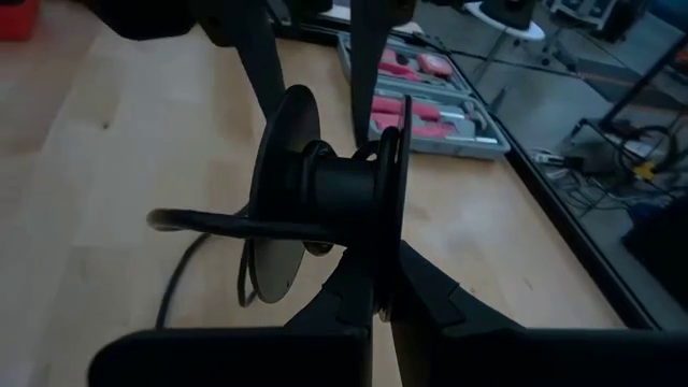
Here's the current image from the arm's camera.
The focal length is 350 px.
[INFO] the spot at (649, 181) to the black spool located at (324, 194) depth separation: 191 centimeters
[INFO] the tool case located at (430, 108) to the spot at (118, 105) depth separation: 14 centimeters
[INFO] the spot at (606, 160) to the spot at (195, 176) depth separation: 198 centimeters
[INFO] the spot at (567, 174) to the spot at (118, 131) depth separation: 176 centimeters
[INFO] point-to-point distance the tool case located at (430, 108)–the spot at (195, 176): 32 centimeters
[INFO] the spot at (649, 181)–the black spool located at (324, 194) distance: 260 centimeters
[INFO] the spot at (528, 235) camera depth: 39 centimeters
